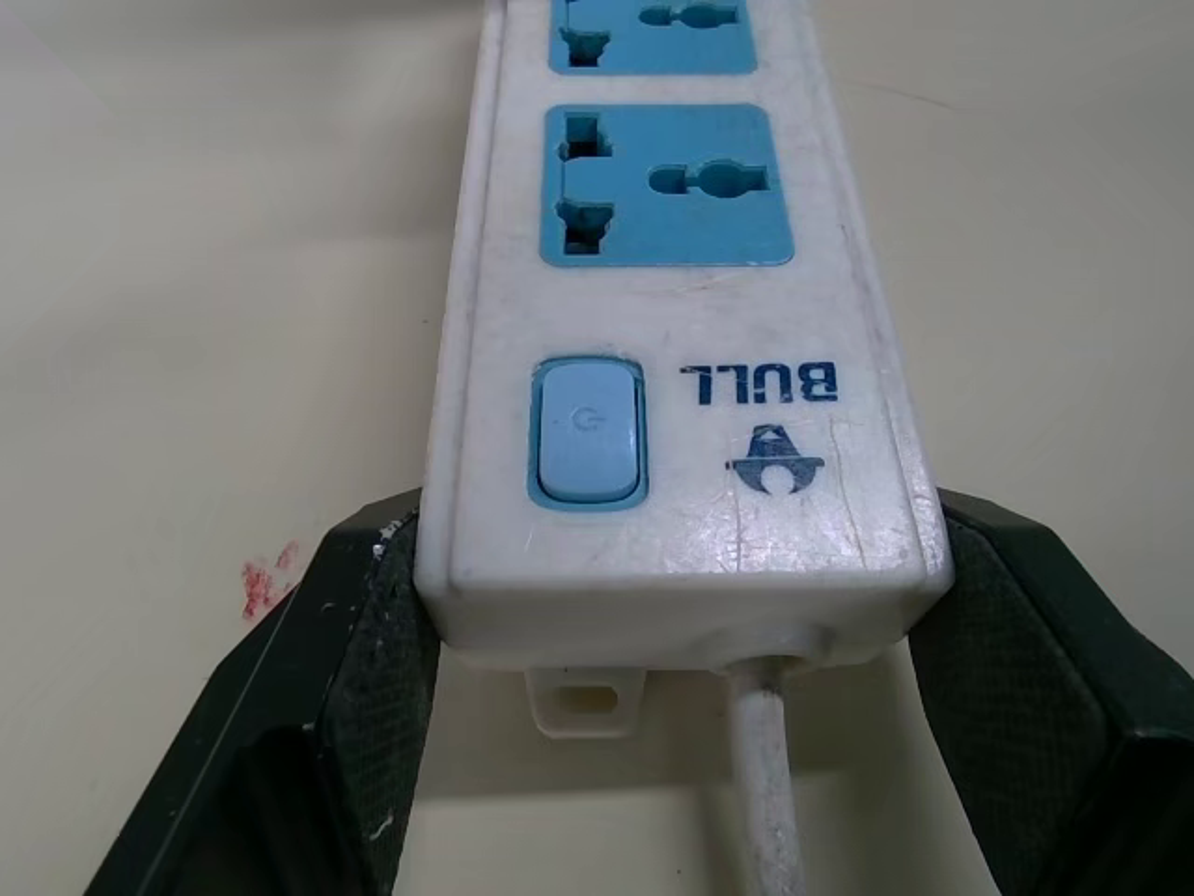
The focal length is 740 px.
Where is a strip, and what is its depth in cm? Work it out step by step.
Position in the image: (672, 372)
Opposite edges: (434, 404), (925, 465)
Span in pixels = √((925 − 434)² + (465 − 404)²) = 495 px
Physical span ≈ 5.6 cm
Distance from the camera = focal length × physical span ÷ span in pixels = 740 × 5.6 ÷ 495 = 8.4 cm
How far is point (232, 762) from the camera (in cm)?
5.7
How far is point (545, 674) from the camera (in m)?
0.091
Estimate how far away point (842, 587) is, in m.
0.074
